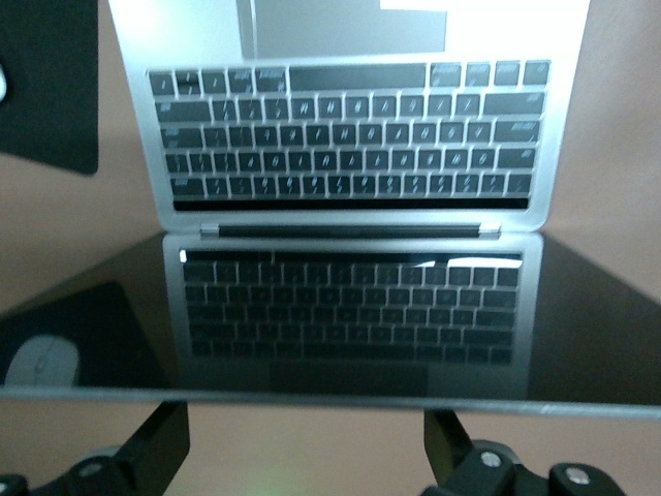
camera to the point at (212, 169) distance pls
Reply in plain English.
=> Approximately 30.2 cm.
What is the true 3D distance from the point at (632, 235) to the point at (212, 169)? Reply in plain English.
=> Straight line: 32.6 cm.
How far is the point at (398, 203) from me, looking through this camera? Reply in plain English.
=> The point at (398, 203) sits about 30.2 cm away.
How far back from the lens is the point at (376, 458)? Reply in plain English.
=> I'd estimate 42.2 cm.
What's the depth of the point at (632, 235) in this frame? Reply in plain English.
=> Its depth is about 30.6 cm.
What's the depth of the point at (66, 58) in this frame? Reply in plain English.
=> 28.3 cm or so.
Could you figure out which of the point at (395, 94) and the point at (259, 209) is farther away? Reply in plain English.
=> Farther: the point at (259, 209)
